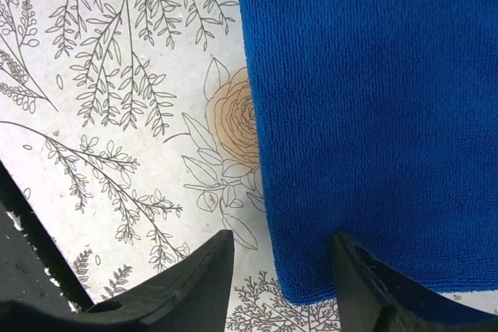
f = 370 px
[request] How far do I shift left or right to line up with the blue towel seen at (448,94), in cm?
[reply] right 5.8 cm
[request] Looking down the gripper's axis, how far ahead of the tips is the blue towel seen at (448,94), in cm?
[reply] about 2.7 cm
